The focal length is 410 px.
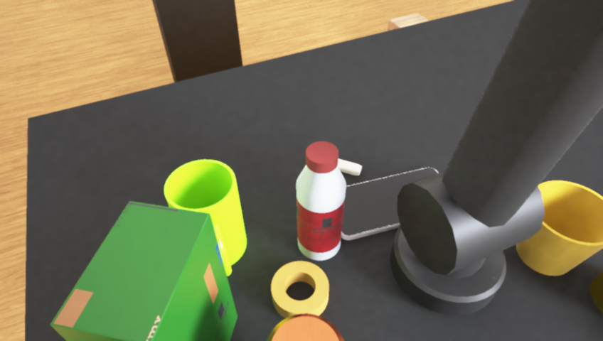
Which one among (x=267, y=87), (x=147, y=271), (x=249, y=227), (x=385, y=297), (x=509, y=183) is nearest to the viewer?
(x=147, y=271)

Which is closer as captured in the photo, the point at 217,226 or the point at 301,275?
the point at 217,226

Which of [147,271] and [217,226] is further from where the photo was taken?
[217,226]

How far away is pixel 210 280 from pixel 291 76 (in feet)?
1.566

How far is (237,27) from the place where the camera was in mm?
1957

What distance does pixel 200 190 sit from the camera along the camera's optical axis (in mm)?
457

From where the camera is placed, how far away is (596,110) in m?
0.245

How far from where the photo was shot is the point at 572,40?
0.213 m

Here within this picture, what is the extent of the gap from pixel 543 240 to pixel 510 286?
0.063m

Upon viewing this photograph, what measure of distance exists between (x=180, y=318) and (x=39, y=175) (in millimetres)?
411

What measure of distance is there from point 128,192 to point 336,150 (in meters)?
0.304

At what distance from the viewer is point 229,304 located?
0.382 meters

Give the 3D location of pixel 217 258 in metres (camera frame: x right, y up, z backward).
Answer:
(-0.067, -0.071, -0.331)

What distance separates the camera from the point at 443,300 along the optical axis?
1.302 feet

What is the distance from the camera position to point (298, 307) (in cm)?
40.5

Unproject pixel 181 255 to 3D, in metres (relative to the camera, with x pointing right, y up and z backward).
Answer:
(-0.079, -0.056, -0.274)

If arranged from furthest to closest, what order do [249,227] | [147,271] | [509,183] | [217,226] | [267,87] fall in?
[267,87]
[249,227]
[217,226]
[509,183]
[147,271]

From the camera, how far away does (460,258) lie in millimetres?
343

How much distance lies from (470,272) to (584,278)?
147 millimetres

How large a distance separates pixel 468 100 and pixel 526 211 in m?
0.358

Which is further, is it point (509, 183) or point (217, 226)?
point (217, 226)

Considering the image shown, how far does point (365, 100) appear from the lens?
67.3 cm

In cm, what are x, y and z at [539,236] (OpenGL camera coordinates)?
(23.8, -6.6, -41.6)
